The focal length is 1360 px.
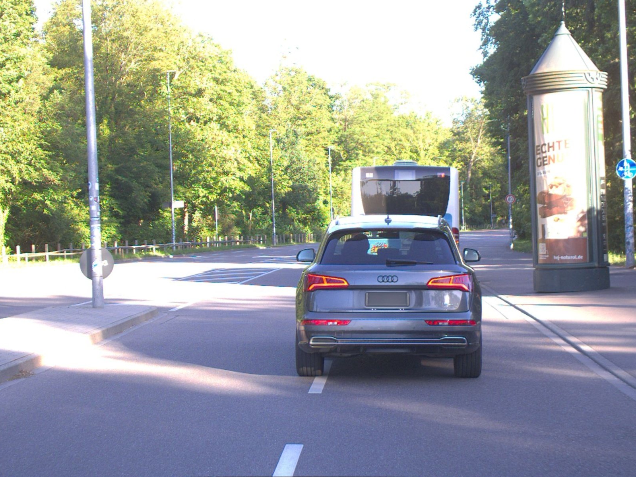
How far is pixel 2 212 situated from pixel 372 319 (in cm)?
6453

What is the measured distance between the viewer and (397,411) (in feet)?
38.9

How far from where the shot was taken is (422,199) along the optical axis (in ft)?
102

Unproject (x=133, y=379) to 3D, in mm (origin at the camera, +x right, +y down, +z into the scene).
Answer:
(-1926, 1460, 14186)

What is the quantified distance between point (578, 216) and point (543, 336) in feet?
28.6

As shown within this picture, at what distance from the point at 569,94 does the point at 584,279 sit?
3.68m

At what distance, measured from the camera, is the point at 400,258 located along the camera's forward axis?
42.0 feet

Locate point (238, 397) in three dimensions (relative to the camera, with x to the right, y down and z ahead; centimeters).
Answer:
(-74, 147, 1273)

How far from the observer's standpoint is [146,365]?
15708 millimetres

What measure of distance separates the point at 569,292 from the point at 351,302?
1543 centimetres

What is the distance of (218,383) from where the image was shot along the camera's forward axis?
545 inches

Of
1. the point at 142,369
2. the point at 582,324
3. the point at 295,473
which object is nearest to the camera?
the point at 295,473

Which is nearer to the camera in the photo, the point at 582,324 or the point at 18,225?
the point at 582,324

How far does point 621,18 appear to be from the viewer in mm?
43638

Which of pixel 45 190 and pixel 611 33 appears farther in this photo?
pixel 45 190

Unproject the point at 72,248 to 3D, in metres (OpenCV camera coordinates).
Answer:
(-13.61, 0.53, 75.33)

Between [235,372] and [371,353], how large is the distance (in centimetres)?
266

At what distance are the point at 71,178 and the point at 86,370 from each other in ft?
178

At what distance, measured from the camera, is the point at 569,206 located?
2736 centimetres

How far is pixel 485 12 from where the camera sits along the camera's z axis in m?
60.6

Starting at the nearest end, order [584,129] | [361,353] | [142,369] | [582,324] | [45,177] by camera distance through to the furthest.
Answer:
[361,353]
[142,369]
[582,324]
[584,129]
[45,177]

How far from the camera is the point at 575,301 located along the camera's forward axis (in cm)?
2593
